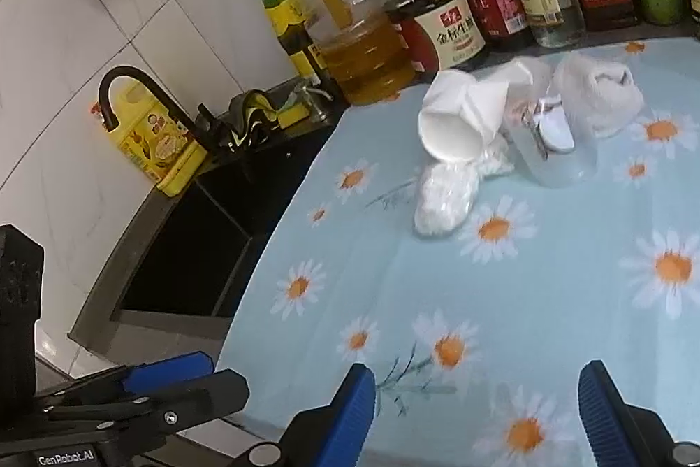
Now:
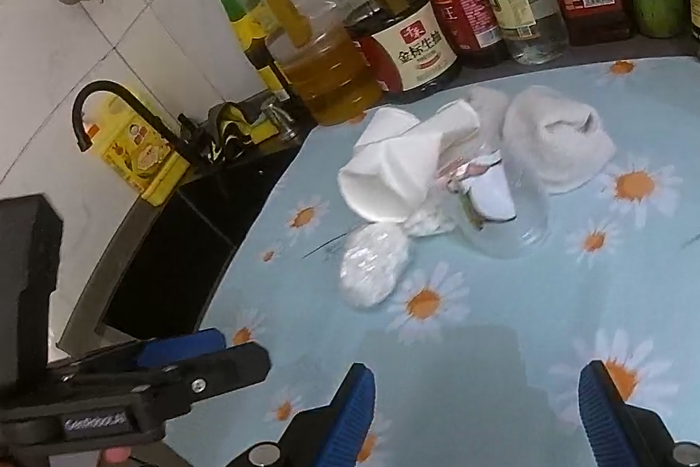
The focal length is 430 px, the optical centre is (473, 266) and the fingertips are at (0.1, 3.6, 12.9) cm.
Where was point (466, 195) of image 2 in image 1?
[536, 128]
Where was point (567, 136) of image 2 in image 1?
[610, 87]
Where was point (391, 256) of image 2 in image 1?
[468, 186]
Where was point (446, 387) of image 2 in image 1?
[527, 290]
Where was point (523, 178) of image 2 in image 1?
[576, 121]
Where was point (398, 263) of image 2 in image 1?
[471, 193]
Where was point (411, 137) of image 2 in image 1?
[482, 85]
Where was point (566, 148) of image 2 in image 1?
[609, 96]
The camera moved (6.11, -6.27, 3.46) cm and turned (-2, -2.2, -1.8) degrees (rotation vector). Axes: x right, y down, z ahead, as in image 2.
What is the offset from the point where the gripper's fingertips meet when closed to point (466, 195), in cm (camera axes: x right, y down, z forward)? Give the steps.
Match in image 1: (536, 128)
Lens distortion: small
Without the rotation = (536, 128) rotated by (2, 2.2, 1.8) degrees = (558, 113)
Parallax in x = 558 − 466 = 92 px
Pixels from centre = 558 − 473 = 85 px
Depth = (focal length × move right − pixels from centre × move ahead) / parallax = (430 × 6.11 − 85 × 3.46) / 92 = (2627.3 − 294.1) / 92 = 2333.2 / 92 = 25.4 cm
Right of the camera = (x − centre x) × depth / focal length = (466 − 473) × 25.4 / 430 = -0.4 cm
Down from the camera = (y − centre y) × depth / focal length = (195 − 266) × 25.4 / 430 = -4.2 cm
Offset = (right, down, depth) − fingertips = (-0.4, -4.2, 25.4) − (0.1, 3.6, 12.9) = (-0.5, -7.8, 12.5) cm
Between the fingers? no
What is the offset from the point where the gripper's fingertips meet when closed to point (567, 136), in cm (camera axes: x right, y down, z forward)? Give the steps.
Match in image 1: (610, 87)
Lens distortion: too large to triangulate
Depth by eye ≈ 24.7 cm
Right of the camera ≈ 5.7 cm
Down from the camera ≈ -7.9 cm
Offset = (right, down, depth) − fingertips = (5.7, -7.9, 24.7) − (0.1, 3.6, 12.9) = (5.6, -11.5, 11.8) cm
Between the fingers? no
